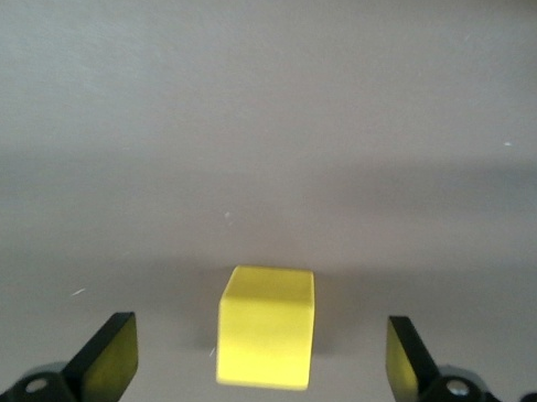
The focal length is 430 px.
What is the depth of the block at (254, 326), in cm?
22.4
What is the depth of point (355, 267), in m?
0.265
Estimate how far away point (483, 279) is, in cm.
26.4
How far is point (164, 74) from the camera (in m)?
0.249
